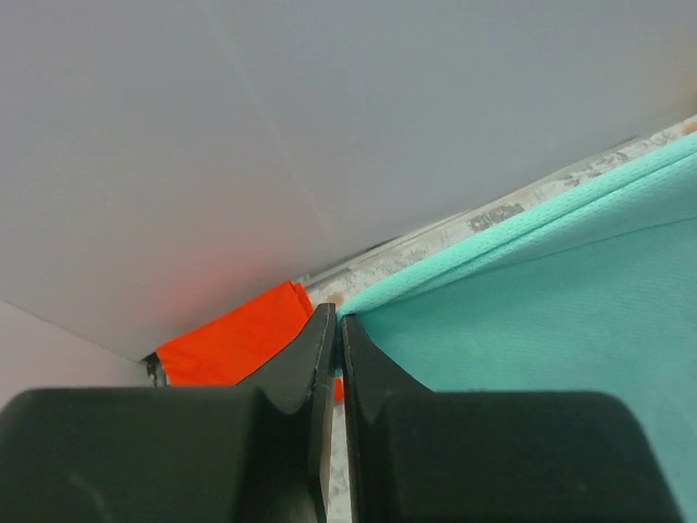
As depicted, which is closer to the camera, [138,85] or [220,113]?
[138,85]

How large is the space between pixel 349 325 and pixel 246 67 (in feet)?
1.169

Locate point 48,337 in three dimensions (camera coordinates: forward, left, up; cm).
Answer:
(53.6, 37.0, -9.1)

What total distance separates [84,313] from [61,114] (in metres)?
0.288

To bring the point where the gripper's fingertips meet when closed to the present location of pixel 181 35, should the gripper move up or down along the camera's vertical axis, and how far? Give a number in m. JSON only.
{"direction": "up", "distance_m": 0.215}

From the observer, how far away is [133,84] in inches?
14.92

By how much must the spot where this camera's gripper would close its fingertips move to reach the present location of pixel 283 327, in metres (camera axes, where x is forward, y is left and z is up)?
(0.455, 0.078, -0.069)

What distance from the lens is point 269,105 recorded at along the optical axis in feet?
1.425

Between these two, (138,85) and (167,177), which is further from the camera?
(167,177)

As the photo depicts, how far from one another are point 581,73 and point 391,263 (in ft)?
1.120

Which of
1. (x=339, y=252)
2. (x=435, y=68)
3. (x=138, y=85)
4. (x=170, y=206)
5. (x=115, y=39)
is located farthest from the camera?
(x=339, y=252)

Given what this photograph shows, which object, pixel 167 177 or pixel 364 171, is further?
pixel 364 171

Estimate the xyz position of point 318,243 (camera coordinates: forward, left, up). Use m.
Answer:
(0.614, 0.031, 0.031)

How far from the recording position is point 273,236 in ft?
1.888

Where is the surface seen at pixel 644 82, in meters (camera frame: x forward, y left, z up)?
(0.555, -0.400, 0.241)

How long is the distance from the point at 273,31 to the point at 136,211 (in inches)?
9.69

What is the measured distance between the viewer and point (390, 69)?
444 mm

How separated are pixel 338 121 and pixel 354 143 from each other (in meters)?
0.038

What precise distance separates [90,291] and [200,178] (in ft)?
0.720

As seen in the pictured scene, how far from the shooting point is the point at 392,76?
451 mm

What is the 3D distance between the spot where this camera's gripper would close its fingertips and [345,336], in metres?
0.037

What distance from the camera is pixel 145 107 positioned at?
0.397 m

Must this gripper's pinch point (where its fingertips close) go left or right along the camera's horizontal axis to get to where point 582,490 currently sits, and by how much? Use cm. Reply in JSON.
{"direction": "right", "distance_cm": 1.8}

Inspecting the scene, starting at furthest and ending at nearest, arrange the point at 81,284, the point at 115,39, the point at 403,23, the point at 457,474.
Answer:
the point at 81,284 → the point at 403,23 → the point at 115,39 → the point at 457,474

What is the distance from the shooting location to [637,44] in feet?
1.663

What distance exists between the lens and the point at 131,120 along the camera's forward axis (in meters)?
0.401

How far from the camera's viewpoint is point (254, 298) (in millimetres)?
660
